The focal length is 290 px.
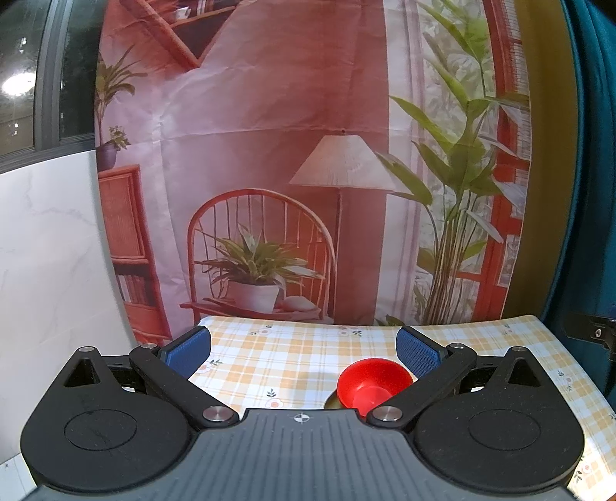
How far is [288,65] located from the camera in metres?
0.566

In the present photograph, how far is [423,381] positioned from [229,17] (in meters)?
0.822

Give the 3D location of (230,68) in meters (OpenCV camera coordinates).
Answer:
(-0.176, -0.474, 0.583)

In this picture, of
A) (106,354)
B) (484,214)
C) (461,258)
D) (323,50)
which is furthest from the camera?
(106,354)

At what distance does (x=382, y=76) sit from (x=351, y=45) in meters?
0.105

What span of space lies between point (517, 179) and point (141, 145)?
1027 millimetres

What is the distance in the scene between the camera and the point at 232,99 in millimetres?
614

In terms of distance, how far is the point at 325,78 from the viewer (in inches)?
22.34

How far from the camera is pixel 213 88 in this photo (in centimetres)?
60.7

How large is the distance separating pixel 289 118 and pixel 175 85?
336 mm

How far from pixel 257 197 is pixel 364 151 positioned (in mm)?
283

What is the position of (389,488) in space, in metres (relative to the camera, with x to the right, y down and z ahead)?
(0.016, 0.041, 0.038)

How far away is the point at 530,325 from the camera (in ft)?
2.002

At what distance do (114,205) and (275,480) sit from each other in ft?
3.138

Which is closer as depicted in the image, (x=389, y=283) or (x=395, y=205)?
(x=395, y=205)

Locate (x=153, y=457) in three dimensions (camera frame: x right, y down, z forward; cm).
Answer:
(-2.9, 3.9, 4.1)

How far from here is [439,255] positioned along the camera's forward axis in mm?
683

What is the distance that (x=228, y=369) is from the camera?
55.4 centimetres

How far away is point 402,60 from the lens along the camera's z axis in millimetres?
520

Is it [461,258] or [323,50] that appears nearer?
[323,50]

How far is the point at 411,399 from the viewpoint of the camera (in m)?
0.065

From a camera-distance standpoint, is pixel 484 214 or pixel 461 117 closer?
pixel 461 117

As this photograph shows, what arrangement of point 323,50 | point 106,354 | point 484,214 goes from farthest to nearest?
point 106,354 > point 484,214 > point 323,50
